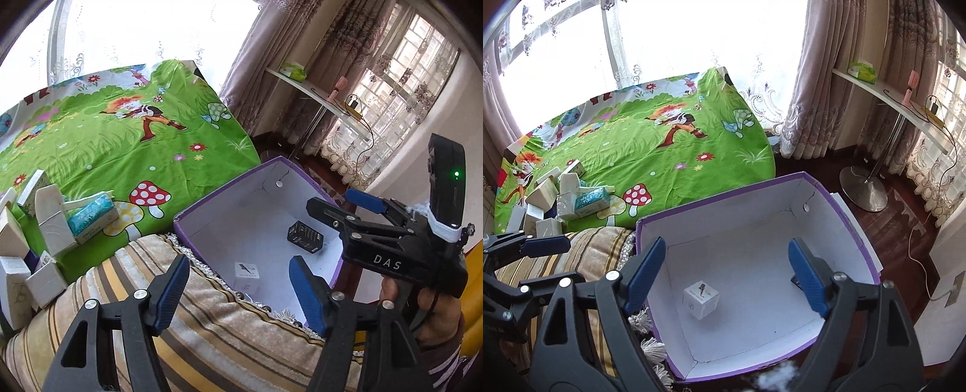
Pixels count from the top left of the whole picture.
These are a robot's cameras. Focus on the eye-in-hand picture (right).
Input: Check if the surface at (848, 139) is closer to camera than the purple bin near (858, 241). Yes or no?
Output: No
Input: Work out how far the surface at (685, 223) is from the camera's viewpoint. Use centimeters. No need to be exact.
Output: Approximately 30 centimeters
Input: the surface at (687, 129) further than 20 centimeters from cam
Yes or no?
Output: Yes
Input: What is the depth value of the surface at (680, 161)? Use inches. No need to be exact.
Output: Approximately 14 inches
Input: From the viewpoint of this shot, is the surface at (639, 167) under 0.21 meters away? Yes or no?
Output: No
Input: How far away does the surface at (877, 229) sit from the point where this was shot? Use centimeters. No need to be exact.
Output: Approximately 87 centimeters
